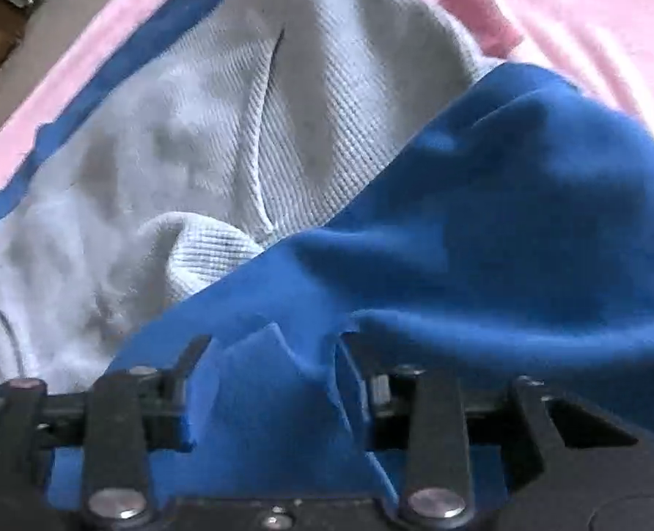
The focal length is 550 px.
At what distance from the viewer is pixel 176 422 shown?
9.0 cm

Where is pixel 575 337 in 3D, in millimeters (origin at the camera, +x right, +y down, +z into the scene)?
(65, 19, 131)

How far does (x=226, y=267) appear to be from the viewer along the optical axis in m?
0.214

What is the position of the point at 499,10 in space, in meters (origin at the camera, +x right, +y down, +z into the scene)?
(0.075, -0.105, 0.204)

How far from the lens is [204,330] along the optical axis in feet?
0.616

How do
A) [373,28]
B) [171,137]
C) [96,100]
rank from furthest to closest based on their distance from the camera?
[96,100]
[171,137]
[373,28]

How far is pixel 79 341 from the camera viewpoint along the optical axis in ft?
0.906

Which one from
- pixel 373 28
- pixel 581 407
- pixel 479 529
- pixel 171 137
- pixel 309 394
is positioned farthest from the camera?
pixel 171 137

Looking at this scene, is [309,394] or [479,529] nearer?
[479,529]

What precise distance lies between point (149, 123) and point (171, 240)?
0.103 m

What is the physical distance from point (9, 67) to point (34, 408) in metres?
2.264

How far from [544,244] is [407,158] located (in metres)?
0.056

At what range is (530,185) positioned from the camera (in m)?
0.151

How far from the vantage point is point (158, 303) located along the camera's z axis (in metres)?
0.230

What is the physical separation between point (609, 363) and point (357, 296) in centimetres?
8.5

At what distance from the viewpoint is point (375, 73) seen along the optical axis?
0.220 meters

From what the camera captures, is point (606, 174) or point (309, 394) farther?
point (309, 394)

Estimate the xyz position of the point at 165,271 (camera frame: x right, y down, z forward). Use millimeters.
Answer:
(-69, 3, 228)

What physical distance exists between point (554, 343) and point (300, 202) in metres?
0.125

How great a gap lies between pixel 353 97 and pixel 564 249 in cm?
11.6

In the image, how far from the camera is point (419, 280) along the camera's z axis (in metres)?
0.171

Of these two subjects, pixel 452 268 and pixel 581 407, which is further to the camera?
pixel 452 268

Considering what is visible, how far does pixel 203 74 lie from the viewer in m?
0.287
